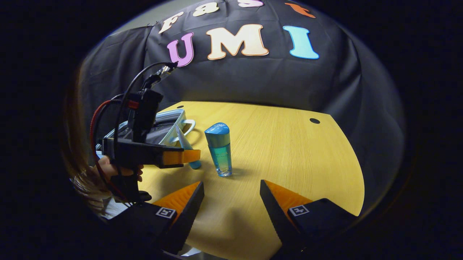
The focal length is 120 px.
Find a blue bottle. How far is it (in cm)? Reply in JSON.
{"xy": [217, 132], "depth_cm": 19.2}
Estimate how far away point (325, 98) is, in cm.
51.1
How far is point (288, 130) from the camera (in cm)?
43.5
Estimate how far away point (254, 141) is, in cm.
39.9
